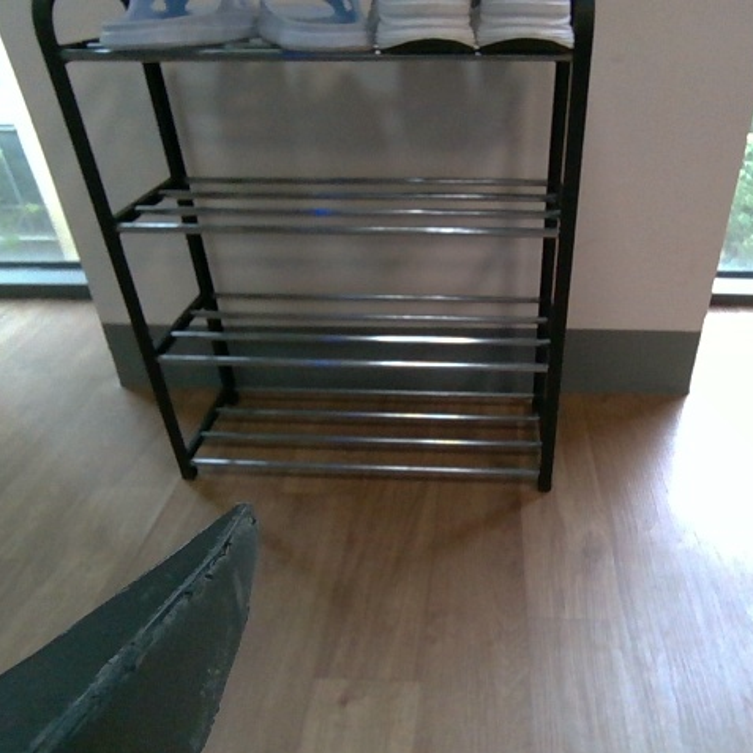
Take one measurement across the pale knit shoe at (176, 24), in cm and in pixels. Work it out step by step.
Physical span ≈ 13.6 cm
Endpoints: (104, 24), (254, 24)
Span in the image = 254 − 104 = 150 px
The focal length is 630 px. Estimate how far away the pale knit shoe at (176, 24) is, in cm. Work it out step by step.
Depth = focal length × physical span ÷ span in the image = 630 × 13.6 ÷ 150 = 57.1 cm
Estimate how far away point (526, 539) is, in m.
0.770
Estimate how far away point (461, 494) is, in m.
0.836
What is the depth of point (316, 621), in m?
0.674
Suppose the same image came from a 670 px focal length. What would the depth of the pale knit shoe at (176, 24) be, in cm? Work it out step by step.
Depth = focal length × physical span ÷ span in the image = 670 × 13.6 ÷ 150 = 60.7 cm
